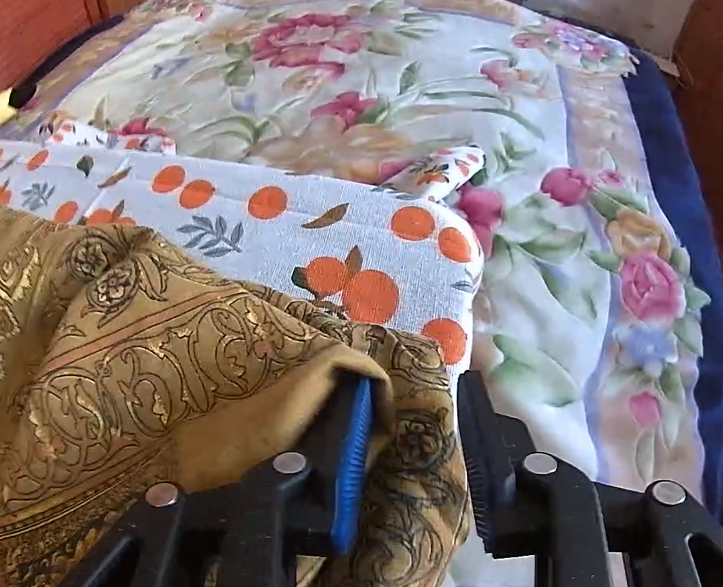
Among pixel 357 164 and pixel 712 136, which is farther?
pixel 712 136

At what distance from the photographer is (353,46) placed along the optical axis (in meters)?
0.764

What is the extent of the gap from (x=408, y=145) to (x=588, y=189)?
275 mm

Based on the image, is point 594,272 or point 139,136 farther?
point 139,136

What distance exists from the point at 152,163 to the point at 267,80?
1.924 feet

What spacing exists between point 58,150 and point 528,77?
794 millimetres

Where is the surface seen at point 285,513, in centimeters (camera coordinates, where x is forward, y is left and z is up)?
(7.0, 1.4, -3.9)

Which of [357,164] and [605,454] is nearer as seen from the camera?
[605,454]

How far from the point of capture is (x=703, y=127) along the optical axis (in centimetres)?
108.2

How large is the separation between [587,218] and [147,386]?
0.565 metres

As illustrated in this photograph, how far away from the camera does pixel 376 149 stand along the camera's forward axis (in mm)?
600

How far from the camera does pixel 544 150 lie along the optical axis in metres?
0.607

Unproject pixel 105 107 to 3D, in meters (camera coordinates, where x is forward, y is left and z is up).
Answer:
(0.676, 0.508, 0.346)

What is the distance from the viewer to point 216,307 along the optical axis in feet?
0.419

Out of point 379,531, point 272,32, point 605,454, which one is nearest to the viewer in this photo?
point 379,531

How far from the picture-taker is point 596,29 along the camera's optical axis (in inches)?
50.45

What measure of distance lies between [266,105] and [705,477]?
81.9cm

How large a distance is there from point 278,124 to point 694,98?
151.0 centimetres

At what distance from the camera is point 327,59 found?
74.0 centimetres

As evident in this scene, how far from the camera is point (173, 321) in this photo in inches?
4.89

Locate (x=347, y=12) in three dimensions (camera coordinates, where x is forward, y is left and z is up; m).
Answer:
(0.858, 0.052, 0.649)

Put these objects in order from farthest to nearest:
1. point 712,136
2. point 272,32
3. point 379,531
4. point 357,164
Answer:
point 712,136 → point 272,32 → point 357,164 → point 379,531

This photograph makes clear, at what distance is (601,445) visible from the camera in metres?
0.356
